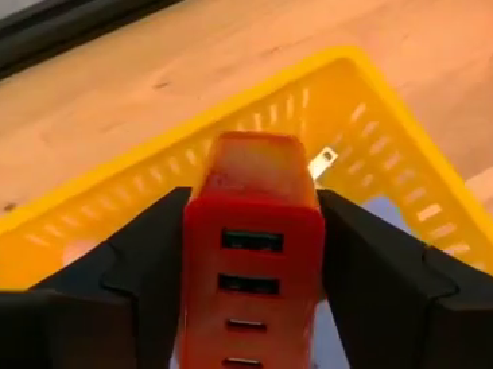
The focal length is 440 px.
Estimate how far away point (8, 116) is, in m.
0.22
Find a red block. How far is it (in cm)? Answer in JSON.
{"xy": [251, 237], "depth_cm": 7.7}
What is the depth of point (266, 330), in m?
0.08
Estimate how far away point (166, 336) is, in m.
0.08
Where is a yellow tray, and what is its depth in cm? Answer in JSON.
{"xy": [387, 154], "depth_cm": 15.6}
